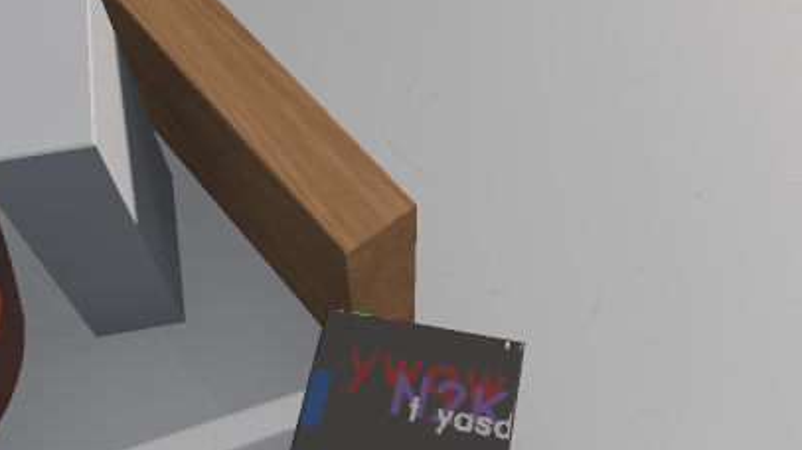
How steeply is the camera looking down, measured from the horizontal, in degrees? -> 60°
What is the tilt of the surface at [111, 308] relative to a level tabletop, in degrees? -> 90°
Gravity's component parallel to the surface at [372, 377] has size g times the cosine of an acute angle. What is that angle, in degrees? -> 90°
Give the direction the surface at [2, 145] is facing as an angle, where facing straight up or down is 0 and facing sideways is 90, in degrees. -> 0°
